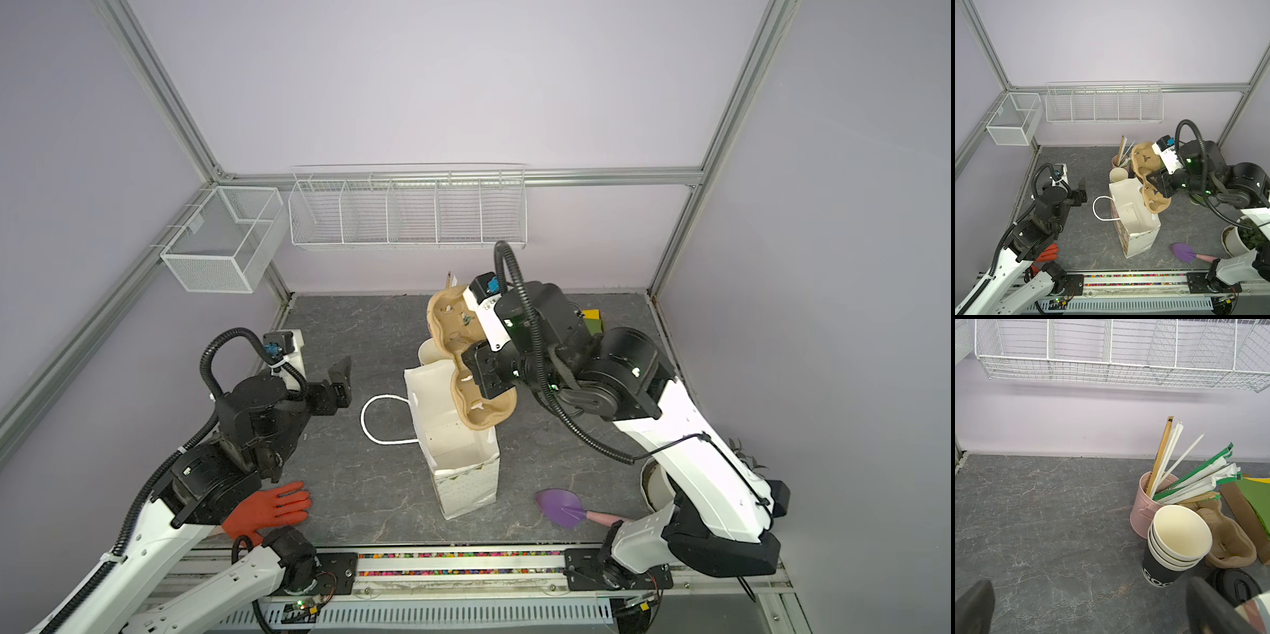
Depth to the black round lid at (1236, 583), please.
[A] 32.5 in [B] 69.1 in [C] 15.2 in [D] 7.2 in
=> [C]
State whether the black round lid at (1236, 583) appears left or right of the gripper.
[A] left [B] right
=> [B]
